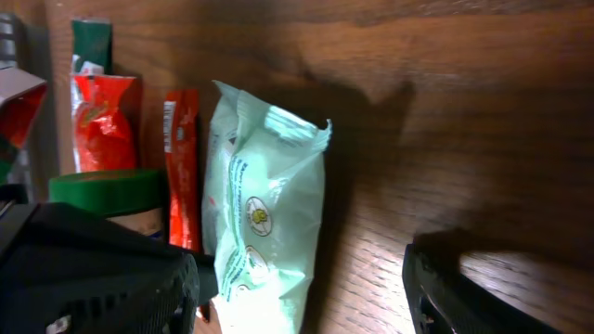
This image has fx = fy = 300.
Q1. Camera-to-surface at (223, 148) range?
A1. Approx. 5.4 inches

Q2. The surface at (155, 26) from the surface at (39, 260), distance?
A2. Approx. 6.5 inches

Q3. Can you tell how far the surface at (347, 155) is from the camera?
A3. Approx. 4.3 inches

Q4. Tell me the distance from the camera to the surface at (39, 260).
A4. Approx. 4.2 inches

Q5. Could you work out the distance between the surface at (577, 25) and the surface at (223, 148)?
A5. Approx. 4.7 inches

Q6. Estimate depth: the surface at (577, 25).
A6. Approx. 2.5 inches

